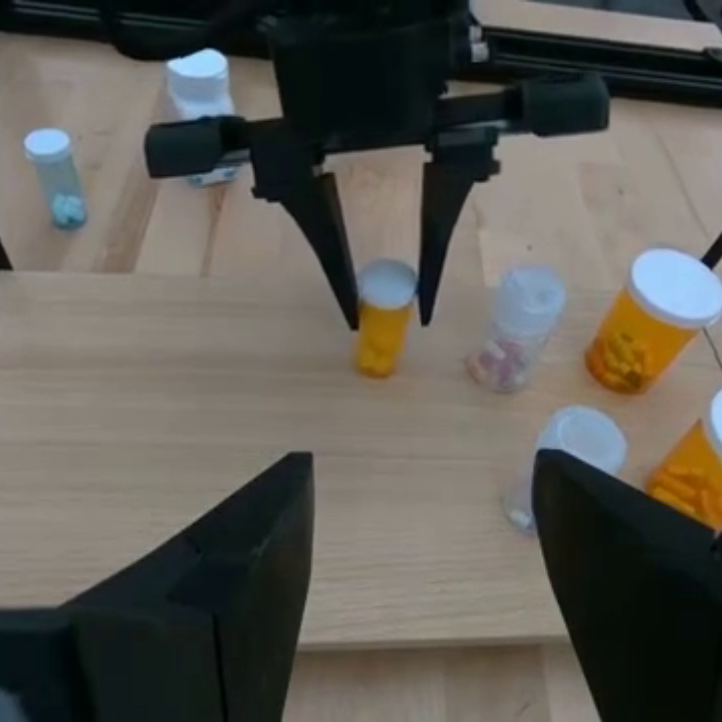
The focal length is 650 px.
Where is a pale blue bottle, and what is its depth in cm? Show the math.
Position in the image: (47, 143)
Opposite edges: (41, 128), (74, 227)
Apparent size = √((74 - 41)² + (227 - 128)²) = 104 px
Physical size ≈ 6.6 cm
Depth = focal length · physical size / apparent size = 650 · 6.6 / 104 = 41.2 cm
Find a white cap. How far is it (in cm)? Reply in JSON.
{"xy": [674, 287], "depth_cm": 30.2}
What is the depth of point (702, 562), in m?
0.067
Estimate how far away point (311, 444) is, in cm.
30.7
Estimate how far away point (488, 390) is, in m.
0.338
